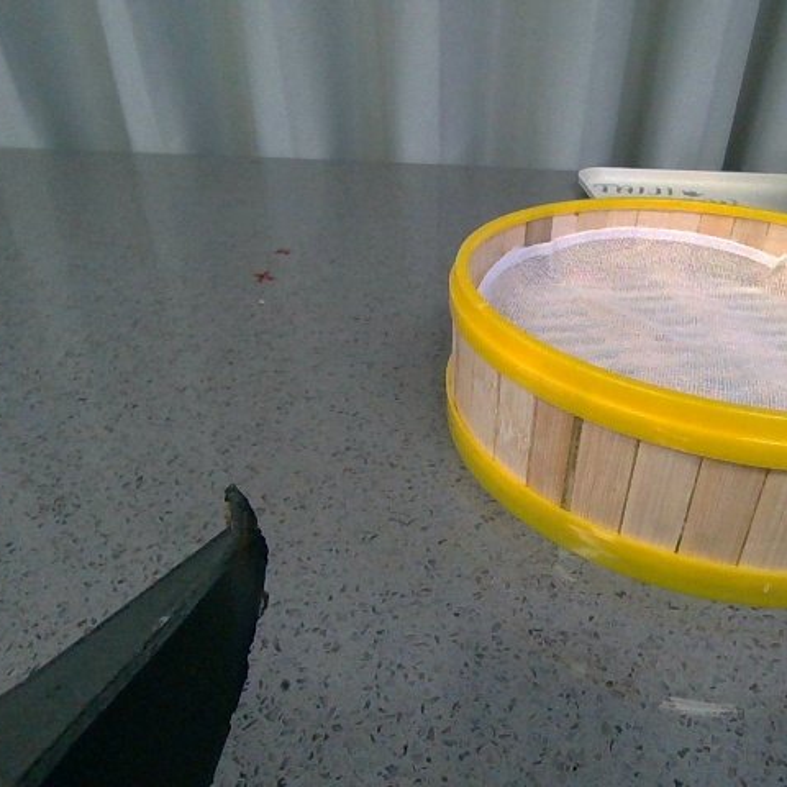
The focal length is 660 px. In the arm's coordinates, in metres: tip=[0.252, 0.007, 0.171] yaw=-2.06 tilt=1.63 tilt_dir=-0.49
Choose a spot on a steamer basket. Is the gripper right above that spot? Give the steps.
Steamer basket: at (691, 492)
Spot straight below the gripper: below the image
Gap right in the image ~ 0.054 m
Gap up in the image ~ 0.074 m
Image right, in the arm's axes = (cos(yaw), sin(yaw)) = (cos(-2.06), sin(-2.06)) = (-0.470, -0.883)
Image up, in the arm's axes = (-sin(yaw), cos(yaw)) = (0.883, -0.470)
Move = gap right * image right + gap up * image up = 0.054 * (-0.470, -0.883) + 0.074 * (0.883, -0.470) = (0.040, -0.082) m
Goal = tip + move = (0.252, 0.007) + (0.040, -0.082) = (0.292, -0.075) m
Length of the move = sqrt(0.040**2 + (-0.082)**2) = 0.091 m
Lined up (within 0.02 m)? 0.091 >= 0.02, so no
